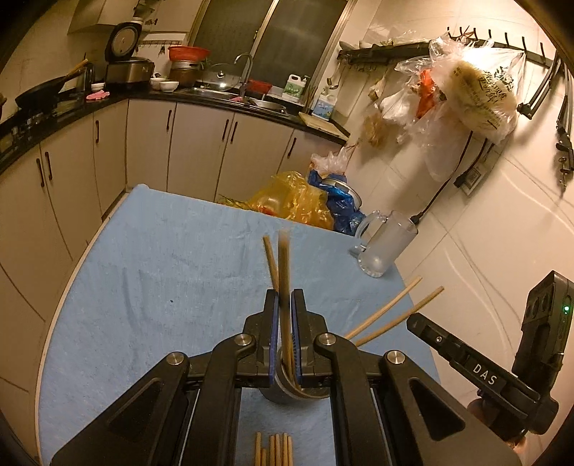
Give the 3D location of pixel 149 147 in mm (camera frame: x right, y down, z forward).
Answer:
(-875, -593, 1144)

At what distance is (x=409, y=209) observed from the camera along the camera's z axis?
2.287 ft

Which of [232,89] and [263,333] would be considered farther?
[232,89]

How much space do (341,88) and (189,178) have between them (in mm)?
1309

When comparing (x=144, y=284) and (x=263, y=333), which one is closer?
(x=263, y=333)

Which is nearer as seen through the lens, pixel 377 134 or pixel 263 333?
pixel 263 333

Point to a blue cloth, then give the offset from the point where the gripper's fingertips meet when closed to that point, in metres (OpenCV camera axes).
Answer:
(161, 280), offset (-0.191, 0.029, 0.168)

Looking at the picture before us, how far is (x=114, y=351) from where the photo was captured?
0.625 feet

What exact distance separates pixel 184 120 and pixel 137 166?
0.487 metres

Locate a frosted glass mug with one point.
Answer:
(384, 244)

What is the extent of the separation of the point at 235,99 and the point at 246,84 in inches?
14.30

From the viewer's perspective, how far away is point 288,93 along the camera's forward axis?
4.869 ft

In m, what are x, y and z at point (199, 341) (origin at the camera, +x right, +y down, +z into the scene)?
(-0.115, 0.139, 0.258)

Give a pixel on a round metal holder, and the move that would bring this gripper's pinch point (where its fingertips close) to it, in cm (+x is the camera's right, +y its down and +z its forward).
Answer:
(287, 389), offset (0.3, 11.6, 5.3)

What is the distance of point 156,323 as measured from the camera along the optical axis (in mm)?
249

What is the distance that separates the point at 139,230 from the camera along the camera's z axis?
34.4cm

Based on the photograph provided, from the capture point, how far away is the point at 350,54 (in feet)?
3.563

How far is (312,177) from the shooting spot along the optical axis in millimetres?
990

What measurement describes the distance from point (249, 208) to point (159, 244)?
50.6 cm

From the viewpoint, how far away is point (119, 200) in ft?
4.096
